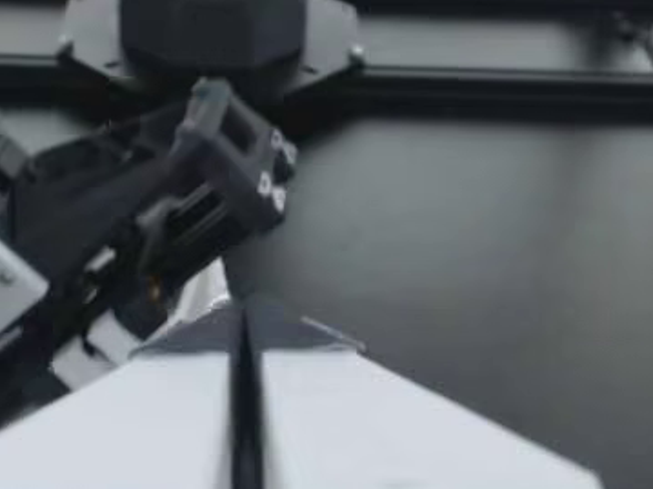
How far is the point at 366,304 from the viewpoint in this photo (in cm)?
58.1

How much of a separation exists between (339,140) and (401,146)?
3.8 cm

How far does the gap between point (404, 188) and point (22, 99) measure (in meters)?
0.253

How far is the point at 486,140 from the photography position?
0.724 metres

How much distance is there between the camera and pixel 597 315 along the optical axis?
1.925 feet

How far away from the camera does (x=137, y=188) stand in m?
0.314

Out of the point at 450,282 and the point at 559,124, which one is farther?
the point at 559,124

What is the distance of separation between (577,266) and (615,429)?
124mm

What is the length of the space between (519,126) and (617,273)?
0.516 feet

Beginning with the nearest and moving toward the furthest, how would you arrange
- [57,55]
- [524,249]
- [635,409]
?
[635,409]
[524,249]
[57,55]

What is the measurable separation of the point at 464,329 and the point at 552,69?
0.272 metres

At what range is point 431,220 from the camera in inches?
25.48

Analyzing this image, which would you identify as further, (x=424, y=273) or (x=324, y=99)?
(x=324, y=99)

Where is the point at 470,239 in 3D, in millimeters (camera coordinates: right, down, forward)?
(77, -3, 634)

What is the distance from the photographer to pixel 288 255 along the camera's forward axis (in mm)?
611

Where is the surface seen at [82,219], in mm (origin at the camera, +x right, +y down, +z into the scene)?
(-67, -7, 317)

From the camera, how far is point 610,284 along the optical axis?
23.98 inches

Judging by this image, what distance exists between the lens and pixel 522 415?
52.1cm

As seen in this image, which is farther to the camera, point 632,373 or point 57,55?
point 57,55

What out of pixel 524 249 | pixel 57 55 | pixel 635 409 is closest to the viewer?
pixel 635 409

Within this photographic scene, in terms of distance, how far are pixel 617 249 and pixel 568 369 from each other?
0.111m

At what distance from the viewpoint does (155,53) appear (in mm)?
735

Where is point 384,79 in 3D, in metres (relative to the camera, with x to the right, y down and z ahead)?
(0.037, -0.107, 0.759)
